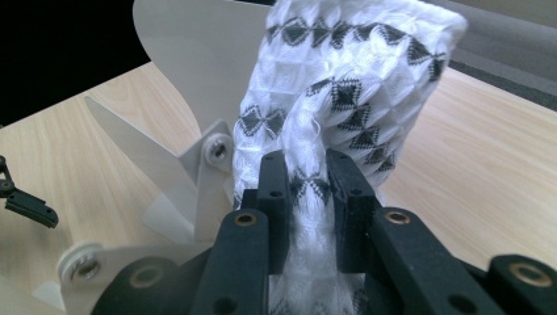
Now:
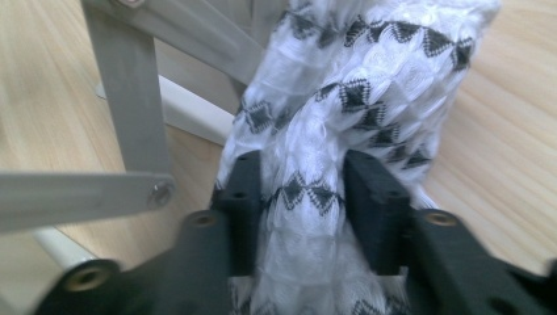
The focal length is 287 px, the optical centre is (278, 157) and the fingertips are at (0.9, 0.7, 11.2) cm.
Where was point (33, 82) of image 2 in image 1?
[94, 205]
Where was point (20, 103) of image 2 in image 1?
[85, 223]
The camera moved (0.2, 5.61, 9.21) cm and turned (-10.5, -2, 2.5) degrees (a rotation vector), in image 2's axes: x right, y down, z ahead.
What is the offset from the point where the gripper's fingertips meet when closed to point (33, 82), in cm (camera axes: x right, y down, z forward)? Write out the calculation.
Match in image 1: (94, 205)
Lens distortion: small
Corrected for the turn = (94, 205) rotated by (10.5, 2, -2.5) degrees = (112, 159)
Parallax in x = 112 - 33 = 79 px
Pixels from centre = 112 - 278 = -166 px
Depth = (focal length × move right - pixels from centre × move ahead) / parallax = (287 × 0.2 - (-166) × 9.21) / 79 = (57.4 - (-1528.86)) / 79 = 1586.26 / 79 = 20.1 cm
Right of the camera = (x - centre x) × depth / focal length = (33 - 278) × 20.1 / 287 = -17.2 cm
Down from the camera = (y - centre y) × depth / focal length = (82 - 157) × 20.1 / 287 = -5.3 cm
From the fingertips = (right, down, depth) - fingertips = (-17.2, -5.3, 20.1) - (0.9, 0.7, 11.2) = (-18.1, -6.0, 8.9) cm
Between the fingers? no
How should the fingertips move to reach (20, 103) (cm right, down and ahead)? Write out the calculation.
Match in image 1: (85, 223)
Lens distortion: small
Corrected for the turn = (85, 223) rotated by (10.5, 2, -2.5) degrees = (106, 176)
Parallax in x = 106 - 20 = 86 px
Pixels from centre = 106 - 278 = -172 px
Depth = (focal length × move right - pixels from centre × move ahead) / parallax = (287 × 0.2 - (-172) × 9.21) / 86 = (57.4 - (-1584.12)) / 86 = 1641.52 / 86 = 19.1 cm
Right of the camera ≈ -17.4 cm
Down from the camera ≈ -3.7 cm
From the fingertips = (right, down, depth) - fingertips = (-17.4, -3.7, 19.1) - (0.9, 0.7, 11.2) = (-18.3, -4.4, 7.9) cm
Between the fingers? no
